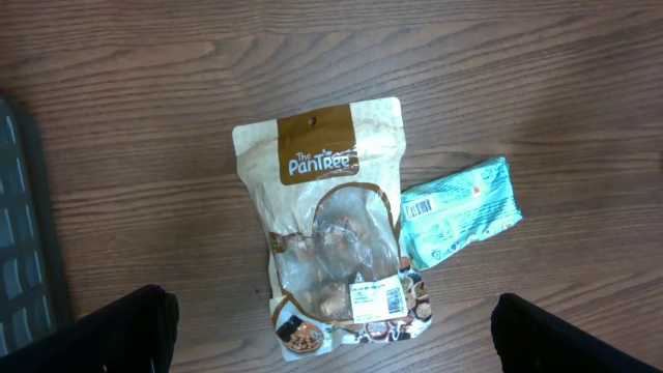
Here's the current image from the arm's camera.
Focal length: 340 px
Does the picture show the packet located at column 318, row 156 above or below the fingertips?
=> above
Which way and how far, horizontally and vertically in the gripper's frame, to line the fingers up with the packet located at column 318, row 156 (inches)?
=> 0.5 inches left / 1.3 inches down
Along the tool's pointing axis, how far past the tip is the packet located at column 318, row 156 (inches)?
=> 7.9 inches
